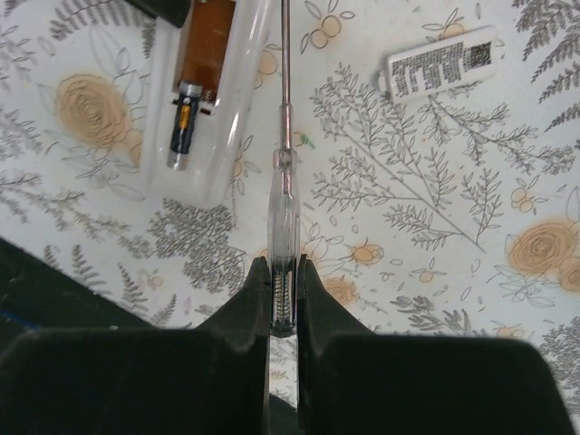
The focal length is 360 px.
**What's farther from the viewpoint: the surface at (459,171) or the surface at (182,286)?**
the surface at (182,286)

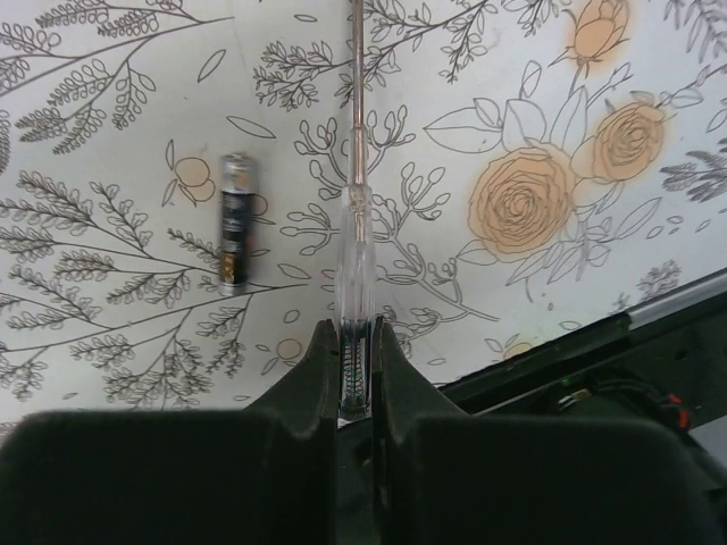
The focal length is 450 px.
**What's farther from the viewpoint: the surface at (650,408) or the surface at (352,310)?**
the surface at (650,408)

